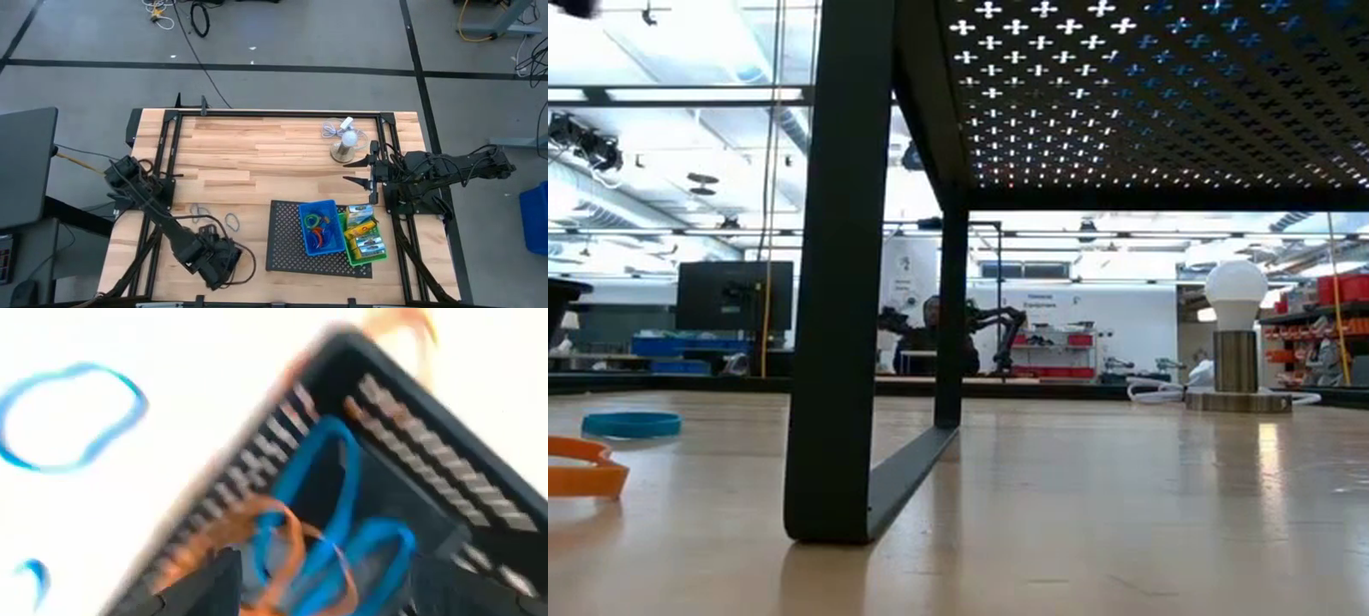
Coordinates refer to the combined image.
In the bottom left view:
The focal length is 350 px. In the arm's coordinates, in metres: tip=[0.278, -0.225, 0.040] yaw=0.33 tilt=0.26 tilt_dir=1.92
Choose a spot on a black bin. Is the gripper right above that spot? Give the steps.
Black bin: at (511, 526)
Going straight down, the gripper lands at: (319, 539)
Error right in the image: about 0.067 m
Error up in the image: about 0.011 m
Image right, in the arm's axes = (cos(yaw), sin(yaw)) = (cos(0.33), sin(0.33)) = (0.946, 0.324)
Image up, in the arm's axes = (-sin(yaw), cos(yaw)) = (-0.324, 0.946)
Move = error right * image right + error up * image up = 0.067 * (0.946, 0.324) + 0.011 * (-0.324, 0.946) = (0.060, 0.032) m
Goal = tip + move = (0.278, -0.225) + (0.060, 0.032) = (0.338, -0.193) m
Length of the move = sqrt(0.060^2 + 0.032^2) = 0.068 m
Lined up (within 0.02 m)? 0.068 >= 0.02, so no
